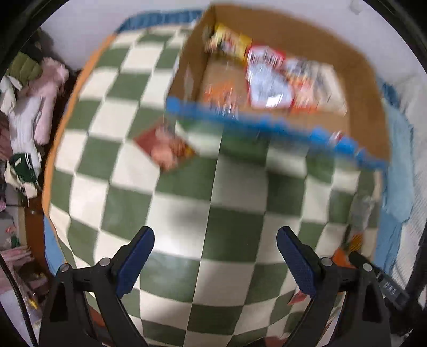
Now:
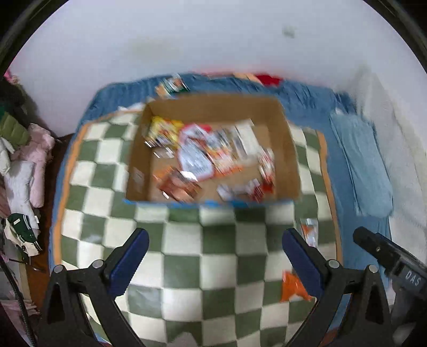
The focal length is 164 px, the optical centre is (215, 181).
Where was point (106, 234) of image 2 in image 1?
[118, 166]
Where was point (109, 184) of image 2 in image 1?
[134, 97]
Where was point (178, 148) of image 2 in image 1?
[246, 64]
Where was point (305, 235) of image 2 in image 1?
[361, 211]
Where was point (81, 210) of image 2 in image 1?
[87, 130]
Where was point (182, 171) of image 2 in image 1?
[249, 93]
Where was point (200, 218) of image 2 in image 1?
[266, 159]
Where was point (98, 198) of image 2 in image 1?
[116, 114]
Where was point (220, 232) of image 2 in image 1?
[288, 185]
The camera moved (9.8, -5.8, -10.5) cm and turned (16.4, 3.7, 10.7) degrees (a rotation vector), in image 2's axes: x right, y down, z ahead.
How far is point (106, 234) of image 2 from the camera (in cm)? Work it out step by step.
Match in image 1: (118, 166)
Lens distortion: too large to triangulate
Estimated depth ≈ 30.9 cm
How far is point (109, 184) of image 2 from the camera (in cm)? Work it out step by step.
Match in image 1: (134, 97)
Lens distortion: too large to triangulate
Estimated depth ≈ 36.8 cm
